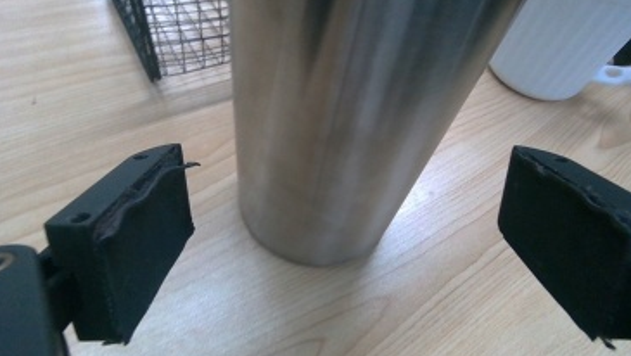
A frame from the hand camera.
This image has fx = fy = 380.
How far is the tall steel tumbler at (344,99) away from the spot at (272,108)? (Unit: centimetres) 3 cm
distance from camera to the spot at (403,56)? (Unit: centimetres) 9 cm
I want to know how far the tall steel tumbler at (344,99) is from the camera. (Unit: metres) 0.11 m
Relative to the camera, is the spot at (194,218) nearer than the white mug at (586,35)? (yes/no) yes
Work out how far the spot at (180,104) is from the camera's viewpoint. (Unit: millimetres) 248 mm
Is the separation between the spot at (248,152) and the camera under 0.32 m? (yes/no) yes
